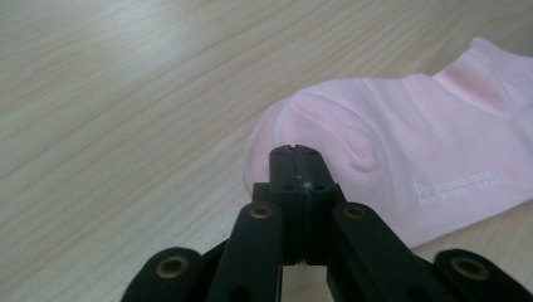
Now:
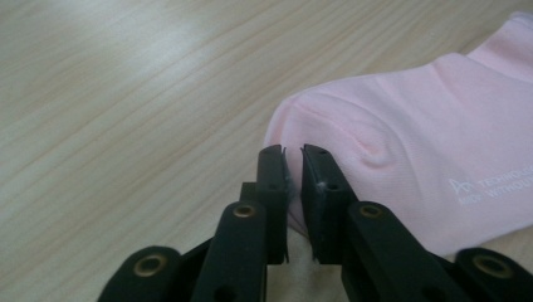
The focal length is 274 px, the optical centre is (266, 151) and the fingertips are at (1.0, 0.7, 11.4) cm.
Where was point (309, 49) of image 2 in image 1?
[306, 67]
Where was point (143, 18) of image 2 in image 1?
[140, 13]
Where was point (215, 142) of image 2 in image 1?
[213, 155]
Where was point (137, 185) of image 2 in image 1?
[136, 196]
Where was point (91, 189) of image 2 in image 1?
[88, 197]
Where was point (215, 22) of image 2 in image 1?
[215, 27]
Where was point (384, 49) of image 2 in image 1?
[373, 74]
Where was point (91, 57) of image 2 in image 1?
[82, 52]
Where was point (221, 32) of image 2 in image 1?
[221, 39]
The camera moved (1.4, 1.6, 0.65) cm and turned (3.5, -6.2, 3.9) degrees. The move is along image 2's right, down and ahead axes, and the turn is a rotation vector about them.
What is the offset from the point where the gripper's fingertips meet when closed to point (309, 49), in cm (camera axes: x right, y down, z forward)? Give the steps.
Match in image 1: (306, 67)
Lens distortion: small
With the camera's turn undone = (306, 67) rotated by (-3.5, 6.2, -3.9) degrees = (331, 80)
Parallax in y = 80 − 49 = 31 px
Pixels from centre = 80 − 151 = -71 px
Depth = (focal length × move down − pixels from centre × move ahead) ÷ parallax = (274 × 1.6 − (-71) × 0.65) ÷ 31 = (438.4 − (-46.15)) ÷ 31 = 484.55 ÷ 31 = 15.6 cm
Right of the camera = (x − centre x) × depth ÷ focal length = (309 − 266) × 15.6 ÷ 274 = 2.4 cm
Down from the camera = (y − centre y) × depth ÷ focal length = (49 − 151) × 15.6 ÷ 274 = -5.8 cm
Offset = (right, down, depth) − fingertips = (2.4, -5.8, 15.6) − (1.0, 0.7, 11.4) = (1.4, -6.5, 4.2) cm
Between the fingers? no
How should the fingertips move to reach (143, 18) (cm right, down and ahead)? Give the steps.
Match in image 1: (140, 13)
Lens distortion: small
With the camera's turn undone = (140, 13) rotated by (-3.5, 6.2, -3.9) degrees = (169, 46)
Parallax in y = 46 − 18 = 28 px
Pixels from centre = 46 − 151 = -105 px
Depth = (focal length × move down − pixels from centre × move ahead) ÷ parallax = (274 × 1.6 − (-105) × 0.65) ÷ 28 = (438.4 − (-68.25)) ÷ 28 = 506.65 ÷ 28 = 18.1 cm
Right of the camera = (x − centre x) × depth ÷ focal length = (143 − 266) × 18.1 ÷ 274 = -8.1 cm
Down from the camera = (y − centre y) × depth ÷ focal length = (18 − 151) × 18.1 ÷ 274 = -8.8 cm
Offset = (right, down, depth) − fingertips = (-8.1, -8.8, 18.1) − (1.0, 0.7, 11.4) = (-9.1, -9.5, 6.7) cm
Between the fingers? no
